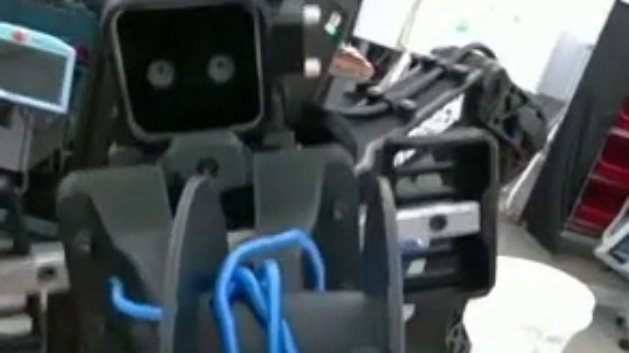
Prompt: Depth reading at point (571, 24)?
Response: 502.6 cm

Prompt: I'm wondering how far point (123, 218) is from point (571, 24).
Response: 528.4 cm

Prompt: What's the extra depth of point (593, 29) beyond point (194, 7)?
Response: 482.2 cm

Prompt: What margin of depth does point (388, 110) have over point (330, 201)?
Response: 23.9 cm

Prompt: depth of point (123, 218)
Response: 20.1 cm

